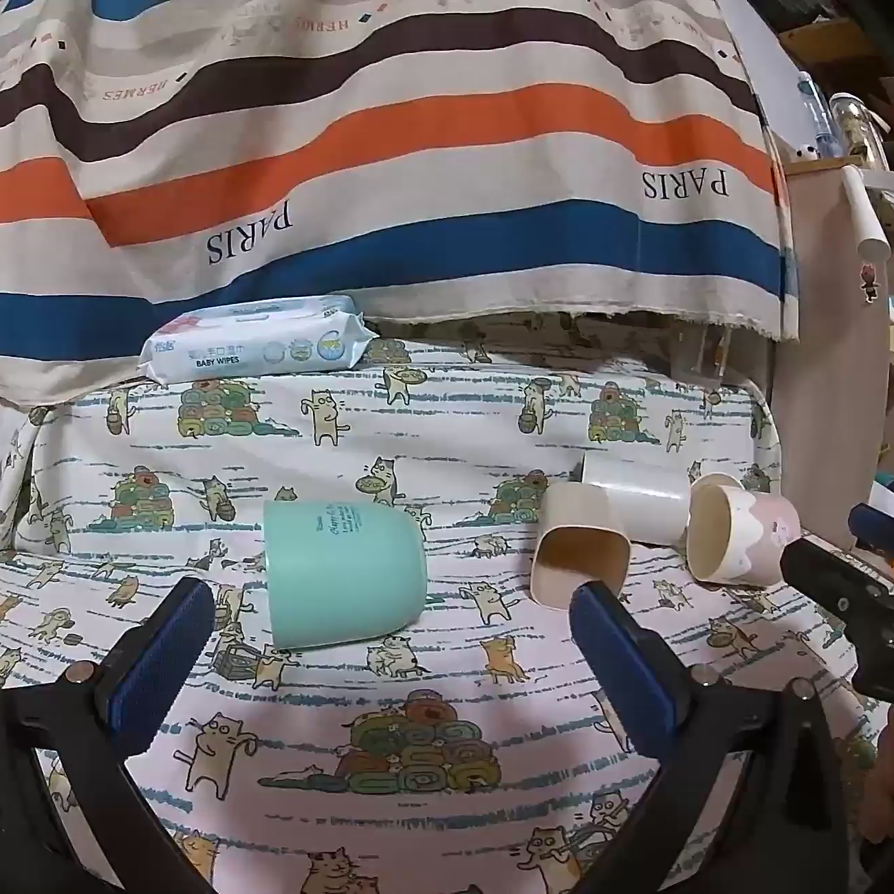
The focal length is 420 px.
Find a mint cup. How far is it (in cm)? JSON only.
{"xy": [343, 566], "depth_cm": 21.7}
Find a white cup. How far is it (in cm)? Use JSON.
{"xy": [649, 498], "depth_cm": 33.4}
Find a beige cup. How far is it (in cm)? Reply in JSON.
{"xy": [740, 532], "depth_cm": 24.0}
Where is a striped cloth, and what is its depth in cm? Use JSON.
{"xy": [144, 162], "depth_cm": 29.2}
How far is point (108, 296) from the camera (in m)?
0.34
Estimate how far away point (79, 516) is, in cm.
36.3
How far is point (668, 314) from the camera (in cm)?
40.3
